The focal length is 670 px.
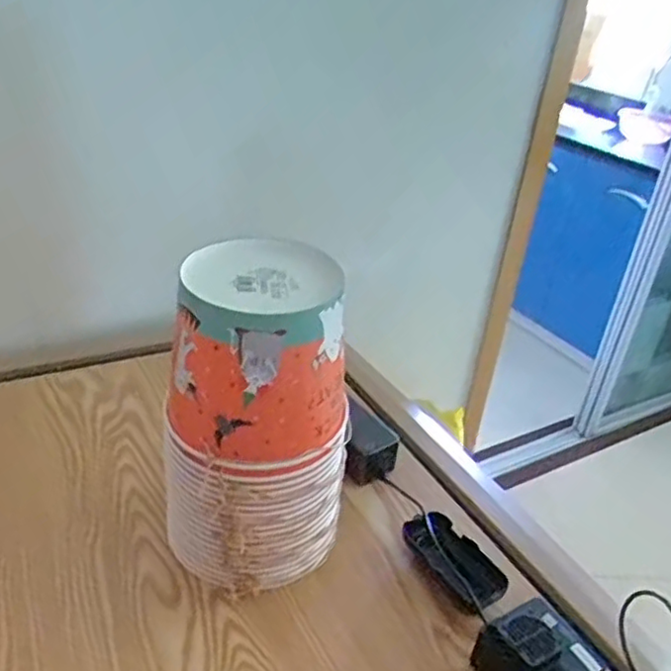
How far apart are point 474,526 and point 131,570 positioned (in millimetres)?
339

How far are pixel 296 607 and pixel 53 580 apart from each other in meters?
0.22

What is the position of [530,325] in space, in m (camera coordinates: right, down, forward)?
(0.730, -0.039, 2.485)

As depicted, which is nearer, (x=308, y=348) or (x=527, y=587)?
(x=308, y=348)

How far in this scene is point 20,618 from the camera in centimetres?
55.6

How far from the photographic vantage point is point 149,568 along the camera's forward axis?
0.61m

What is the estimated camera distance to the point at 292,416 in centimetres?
51.8

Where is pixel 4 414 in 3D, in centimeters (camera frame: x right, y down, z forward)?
(-38.5, 9.2, 77.5)

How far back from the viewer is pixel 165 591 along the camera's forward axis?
59.0 centimetres

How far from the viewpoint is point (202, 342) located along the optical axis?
1.623 feet

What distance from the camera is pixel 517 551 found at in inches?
26.55

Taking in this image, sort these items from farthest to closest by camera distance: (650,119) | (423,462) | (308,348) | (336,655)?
1. (650,119)
2. (423,462)
3. (336,655)
4. (308,348)

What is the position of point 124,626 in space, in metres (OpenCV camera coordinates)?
(-0.178, 0.245, 0.561)

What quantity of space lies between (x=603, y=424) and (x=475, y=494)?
5.427 ft

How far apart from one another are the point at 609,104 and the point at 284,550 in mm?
2167

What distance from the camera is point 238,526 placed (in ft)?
1.78

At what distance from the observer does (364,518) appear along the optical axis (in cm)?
68.9

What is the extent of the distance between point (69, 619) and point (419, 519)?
0.33 metres

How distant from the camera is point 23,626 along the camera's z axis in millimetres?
550

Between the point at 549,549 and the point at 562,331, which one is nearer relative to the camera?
the point at 549,549

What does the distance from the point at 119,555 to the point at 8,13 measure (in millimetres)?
1008

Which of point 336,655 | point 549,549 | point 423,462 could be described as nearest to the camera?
point 336,655

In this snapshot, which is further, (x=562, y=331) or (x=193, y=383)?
(x=562, y=331)
